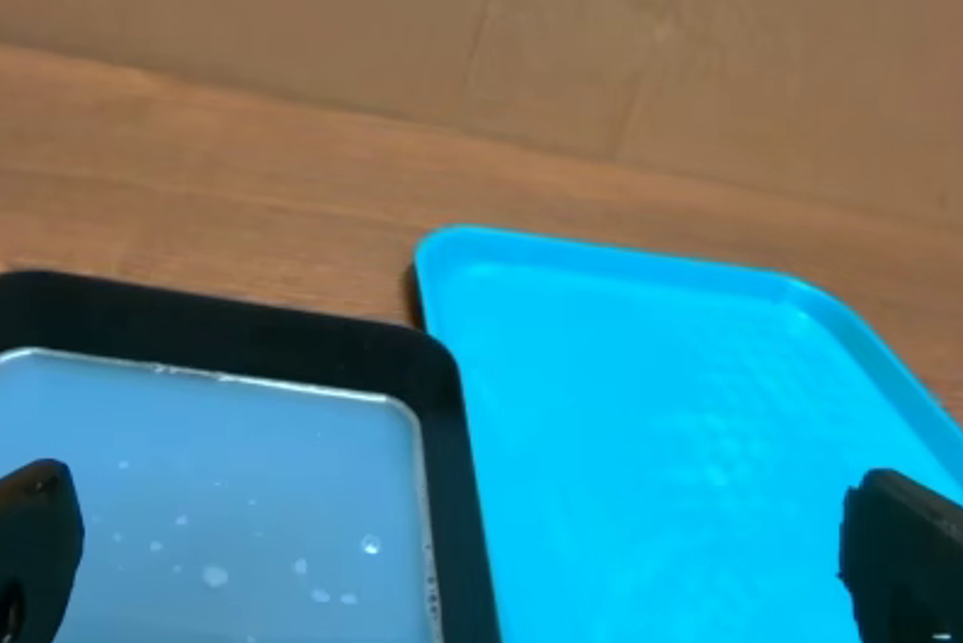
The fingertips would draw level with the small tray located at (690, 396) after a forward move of 26 centimeters.
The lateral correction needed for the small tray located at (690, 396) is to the right.
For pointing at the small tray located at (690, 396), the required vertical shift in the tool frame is down.
